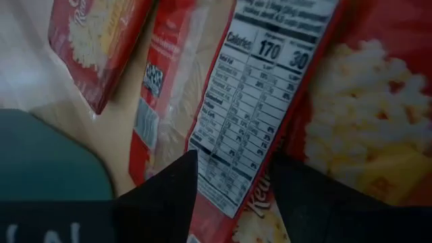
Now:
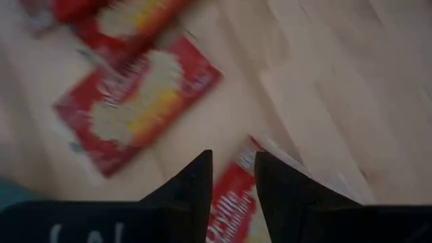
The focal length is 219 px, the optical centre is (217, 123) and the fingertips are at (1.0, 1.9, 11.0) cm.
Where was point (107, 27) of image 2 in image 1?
out of view
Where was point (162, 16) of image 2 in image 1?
out of view
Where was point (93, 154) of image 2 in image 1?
[80, 87]
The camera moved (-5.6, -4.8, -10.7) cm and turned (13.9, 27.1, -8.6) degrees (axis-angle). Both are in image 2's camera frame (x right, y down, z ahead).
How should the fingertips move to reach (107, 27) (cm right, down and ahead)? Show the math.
Same point in image 1: out of view, so can't triangulate
Depth ≈ 22.7 cm
Right of the camera ≈ -11.5 cm
Down from the camera ≈ -10.1 cm
Offset = (right, down, depth) - fingertips = (-11.5, -10.1, 22.7) - (1.0, 1.9, 11.0) = (-12.5, -12.0, 11.7) cm
If I closed now, would that point be between the fingertips? no
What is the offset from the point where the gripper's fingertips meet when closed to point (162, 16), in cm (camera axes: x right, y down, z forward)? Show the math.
Same point in image 1: out of view, so can't triangulate
Depth ≈ 22.5 cm
Right of the camera = (x - centre x) · depth / focal length = (162 - 217) · 22.5 / 219 = -5.7 cm
Down from the camera = (y - centre y) · depth / focal length = (16 - 123) · 22.5 / 219 = -11.0 cm
Offset = (right, down, depth) - fingertips = (-5.7, -11.0, 22.5) - (1.0, 1.9, 11.0) = (-6.7, -12.9, 11.5) cm
If I closed now, would that point be between the fingertips? no
